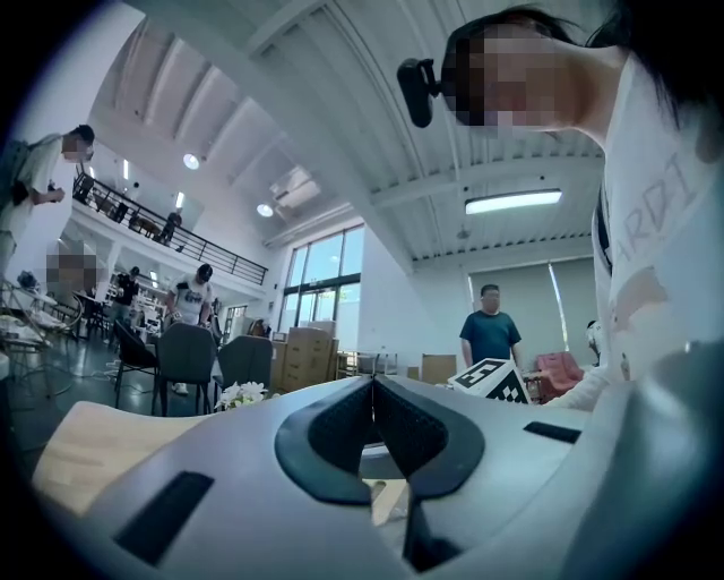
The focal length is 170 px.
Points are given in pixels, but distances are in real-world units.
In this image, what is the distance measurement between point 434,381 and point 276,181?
21.587 feet

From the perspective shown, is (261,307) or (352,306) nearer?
(352,306)

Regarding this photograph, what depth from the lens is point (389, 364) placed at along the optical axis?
317.0 cm

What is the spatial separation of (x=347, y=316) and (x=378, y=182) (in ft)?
10.70

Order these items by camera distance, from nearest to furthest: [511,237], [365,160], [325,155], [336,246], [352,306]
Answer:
1. [325,155]
2. [365,160]
3. [511,237]
4. [352,306]
5. [336,246]

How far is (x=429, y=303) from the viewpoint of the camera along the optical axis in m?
3.52

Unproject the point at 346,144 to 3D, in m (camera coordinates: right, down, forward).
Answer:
(-0.208, -1.579, 1.505)

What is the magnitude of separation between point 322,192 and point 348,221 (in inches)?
46.77

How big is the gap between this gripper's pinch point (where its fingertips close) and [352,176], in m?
2.07

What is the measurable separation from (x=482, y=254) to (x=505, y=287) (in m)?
0.85

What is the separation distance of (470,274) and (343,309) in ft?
10.55

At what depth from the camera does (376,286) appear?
4.16 metres

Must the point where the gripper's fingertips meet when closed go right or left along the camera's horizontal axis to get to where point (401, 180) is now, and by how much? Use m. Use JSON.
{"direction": "right", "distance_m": 0.438}

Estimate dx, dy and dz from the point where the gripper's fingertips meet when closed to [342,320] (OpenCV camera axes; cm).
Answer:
(-64.0, 72.6, 435.9)

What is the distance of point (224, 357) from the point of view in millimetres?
956

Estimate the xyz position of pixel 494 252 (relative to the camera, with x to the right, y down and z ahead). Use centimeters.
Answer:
(276.3, -83.1, 311.2)

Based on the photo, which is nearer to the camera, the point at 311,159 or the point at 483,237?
the point at 311,159

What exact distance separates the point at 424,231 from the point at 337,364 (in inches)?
117.41

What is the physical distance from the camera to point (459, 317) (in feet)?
10.43

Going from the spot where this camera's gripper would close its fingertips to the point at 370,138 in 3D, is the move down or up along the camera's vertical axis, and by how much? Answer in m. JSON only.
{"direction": "up", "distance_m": 1.656}

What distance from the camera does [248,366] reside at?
1.07 metres

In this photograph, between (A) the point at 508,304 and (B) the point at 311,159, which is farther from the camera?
(A) the point at 508,304

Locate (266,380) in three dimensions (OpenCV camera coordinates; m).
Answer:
(-0.801, 0.720, 1.171)

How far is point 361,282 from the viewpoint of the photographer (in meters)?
4.37

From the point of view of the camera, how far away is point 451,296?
336.2 centimetres

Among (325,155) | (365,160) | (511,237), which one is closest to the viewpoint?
(325,155)

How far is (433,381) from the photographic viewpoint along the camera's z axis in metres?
2.92
